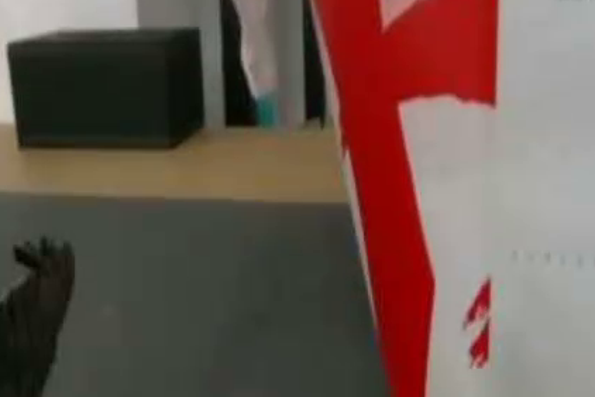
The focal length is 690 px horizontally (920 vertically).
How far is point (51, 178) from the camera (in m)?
0.736
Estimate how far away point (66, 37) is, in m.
0.817
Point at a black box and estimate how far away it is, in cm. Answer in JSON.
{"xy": [90, 88], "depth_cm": 79.4}
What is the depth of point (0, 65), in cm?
95.4
